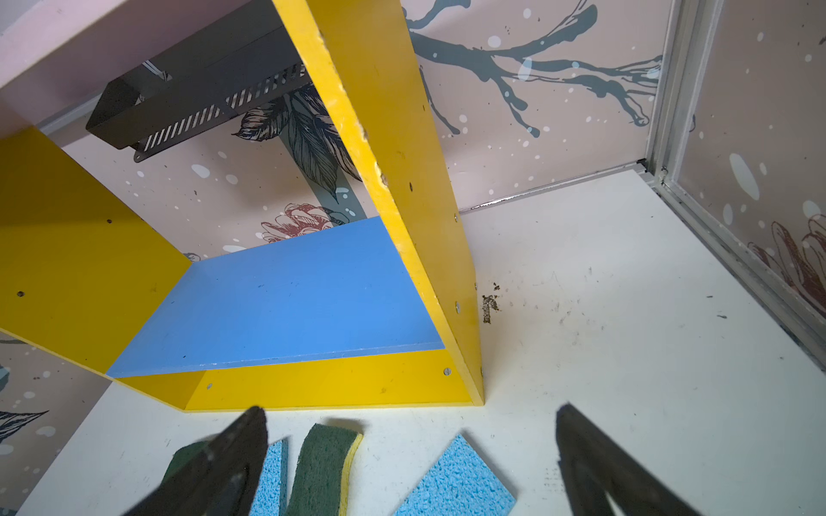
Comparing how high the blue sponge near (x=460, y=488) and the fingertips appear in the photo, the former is lower.
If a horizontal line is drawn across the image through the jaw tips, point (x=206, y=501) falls below it.
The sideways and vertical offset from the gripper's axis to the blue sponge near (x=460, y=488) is 48 mm to the right and 238 mm down.
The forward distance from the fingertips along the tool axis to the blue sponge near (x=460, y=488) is 101 mm.
